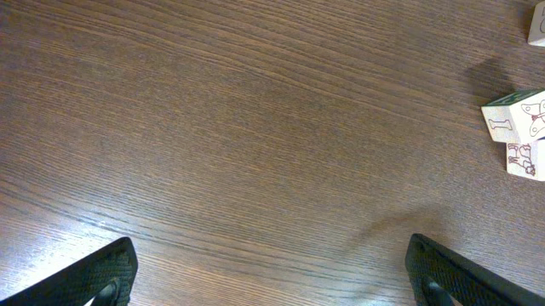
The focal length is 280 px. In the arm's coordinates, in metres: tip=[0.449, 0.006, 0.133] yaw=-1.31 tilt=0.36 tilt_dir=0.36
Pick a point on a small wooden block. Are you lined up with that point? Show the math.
Small wooden block: pixel (513, 114)
Where the gripper would land: (278, 176)
Error right in the image ≈ 0.168 m
Error up in the image ≈ 0.053 m
Image right, in the arm's axes = (cos(yaw), sin(yaw)) = (cos(-1.31), sin(-1.31)) = (0.258, -0.966)
Image up, in the arm's axes = (-sin(yaw), cos(yaw)) = (0.966, 0.258)
Move = error right × image right + error up × image up = 0.168 × (0.258, -0.966) + 0.053 × (0.966, 0.258) = (0.095, -0.149) m
Goal = tip + move = (0.449, 0.006) + (0.095, -0.149) = (0.544, -0.143) m
Distance to move = √(0.095² + (-0.149)²) = 0.177 m
Lined up (within 0.02 m)? 0.177 ≥ 0.02, so no
